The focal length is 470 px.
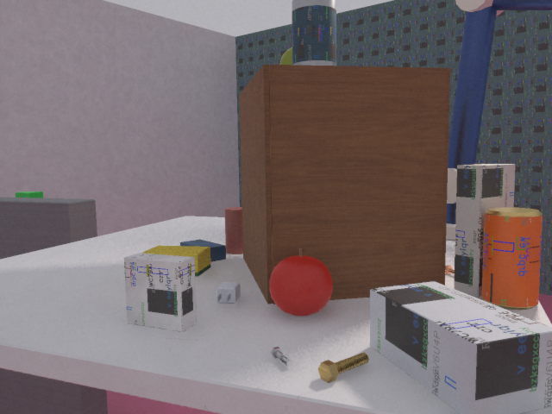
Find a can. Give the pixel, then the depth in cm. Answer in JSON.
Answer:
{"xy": [511, 257], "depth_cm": 57.1}

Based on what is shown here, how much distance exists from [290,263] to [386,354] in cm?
16.0

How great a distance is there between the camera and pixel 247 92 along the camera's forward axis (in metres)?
0.741

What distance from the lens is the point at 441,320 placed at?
377mm

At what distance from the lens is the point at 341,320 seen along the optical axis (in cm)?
55.2

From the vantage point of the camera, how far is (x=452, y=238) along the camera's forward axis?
1.036m

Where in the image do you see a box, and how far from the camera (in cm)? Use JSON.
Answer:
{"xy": [470, 218], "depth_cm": 63.3}

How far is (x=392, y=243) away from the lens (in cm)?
63.7

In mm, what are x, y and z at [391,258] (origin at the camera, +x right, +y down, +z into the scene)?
(158, 70, 639)

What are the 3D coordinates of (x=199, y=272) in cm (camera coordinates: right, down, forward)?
(-12.6, 10.9, 76.9)

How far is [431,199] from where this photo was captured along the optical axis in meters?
0.641

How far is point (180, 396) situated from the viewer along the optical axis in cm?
42.1

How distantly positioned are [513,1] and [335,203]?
651 millimetres

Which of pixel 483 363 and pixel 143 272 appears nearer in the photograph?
pixel 483 363

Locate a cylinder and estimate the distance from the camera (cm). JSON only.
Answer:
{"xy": [234, 230], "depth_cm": 92.8}

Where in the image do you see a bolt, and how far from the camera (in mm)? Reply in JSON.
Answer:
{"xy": [333, 370], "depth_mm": 400}

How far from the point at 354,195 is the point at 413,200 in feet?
0.282

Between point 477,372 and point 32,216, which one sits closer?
point 477,372

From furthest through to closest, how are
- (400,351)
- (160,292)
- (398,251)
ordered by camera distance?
(398,251)
(160,292)
(400,351)

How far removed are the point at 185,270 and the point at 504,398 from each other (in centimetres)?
33.2

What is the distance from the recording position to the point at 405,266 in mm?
645
